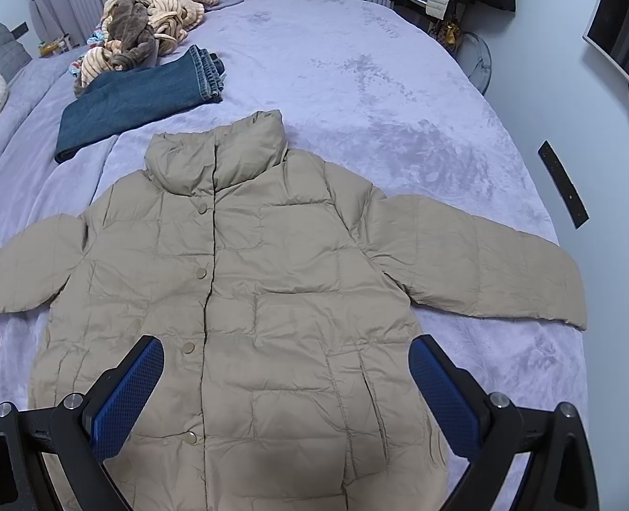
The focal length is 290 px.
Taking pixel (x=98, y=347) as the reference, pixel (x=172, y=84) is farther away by 249 millimetres.
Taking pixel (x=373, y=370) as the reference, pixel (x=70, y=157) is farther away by 161 millimetres.
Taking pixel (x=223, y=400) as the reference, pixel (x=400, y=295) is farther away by 79 millimetres.
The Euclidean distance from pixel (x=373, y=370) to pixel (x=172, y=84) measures 695 millimetres.
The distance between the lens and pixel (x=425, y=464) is 252 millimetres.
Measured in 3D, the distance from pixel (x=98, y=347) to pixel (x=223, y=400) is 184 millimetres.
